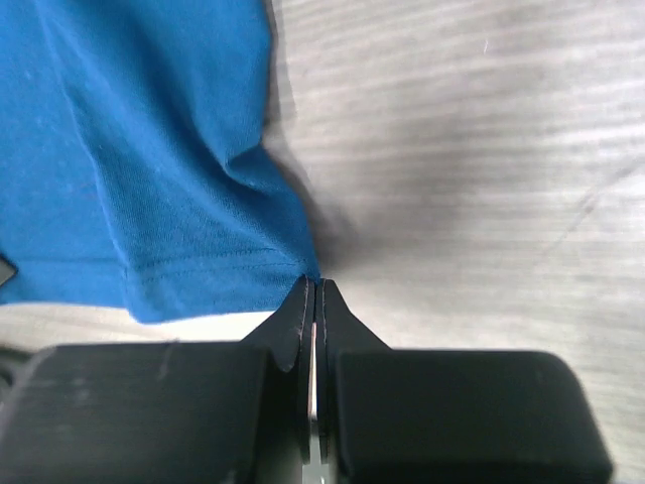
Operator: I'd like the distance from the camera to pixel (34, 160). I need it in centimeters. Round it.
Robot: 18 cm
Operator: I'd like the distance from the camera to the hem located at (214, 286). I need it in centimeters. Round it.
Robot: 16 cm
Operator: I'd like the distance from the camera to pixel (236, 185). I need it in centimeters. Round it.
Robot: 14 cm
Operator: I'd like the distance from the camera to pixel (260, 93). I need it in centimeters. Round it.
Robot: 13 cm
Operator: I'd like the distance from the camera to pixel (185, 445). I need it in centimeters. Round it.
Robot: 3 cm
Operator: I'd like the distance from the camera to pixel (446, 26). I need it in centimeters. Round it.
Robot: 11 cm
